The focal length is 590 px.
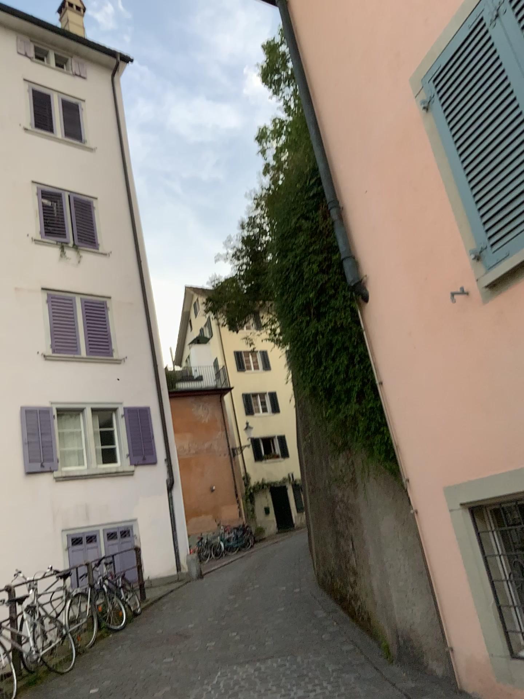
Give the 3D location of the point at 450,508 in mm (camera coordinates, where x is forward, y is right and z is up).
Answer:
(3936, 1259, -1077)

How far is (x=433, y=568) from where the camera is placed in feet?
13.8

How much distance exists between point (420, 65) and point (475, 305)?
1685 millimetres

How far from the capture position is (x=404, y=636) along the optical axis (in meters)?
4.61

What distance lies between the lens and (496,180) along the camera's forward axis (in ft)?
11.0

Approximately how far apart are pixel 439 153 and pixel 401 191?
487 mm

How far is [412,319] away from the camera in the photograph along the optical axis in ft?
13.9

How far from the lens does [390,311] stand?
4.50 metres

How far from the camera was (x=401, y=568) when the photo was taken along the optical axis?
4648 mm

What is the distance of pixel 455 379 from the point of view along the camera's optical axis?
150 inches

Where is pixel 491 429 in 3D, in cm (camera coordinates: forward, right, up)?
(352, 137, -49)

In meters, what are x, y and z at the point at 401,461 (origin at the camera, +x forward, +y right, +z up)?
(4.54, 1.07, -0.88)

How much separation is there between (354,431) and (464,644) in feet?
5.67

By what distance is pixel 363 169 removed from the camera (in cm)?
470

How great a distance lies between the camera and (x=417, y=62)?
3955mm
